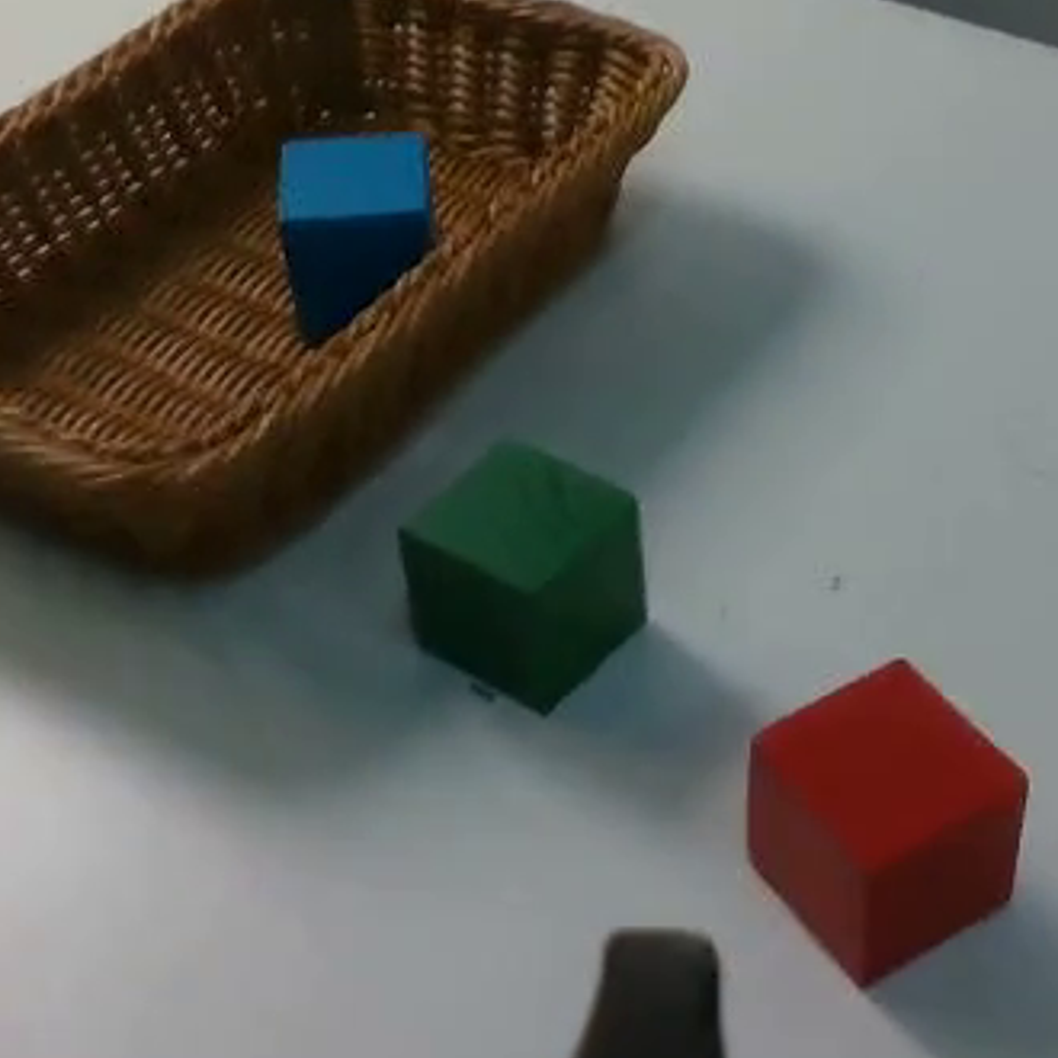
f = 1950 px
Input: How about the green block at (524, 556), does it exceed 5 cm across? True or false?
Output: True.
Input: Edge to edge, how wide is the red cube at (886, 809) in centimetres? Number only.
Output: 6.6
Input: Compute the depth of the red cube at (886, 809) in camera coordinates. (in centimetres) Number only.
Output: 46.0
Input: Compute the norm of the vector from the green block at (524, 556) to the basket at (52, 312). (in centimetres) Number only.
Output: 24.9
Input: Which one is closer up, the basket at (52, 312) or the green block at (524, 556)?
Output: green block
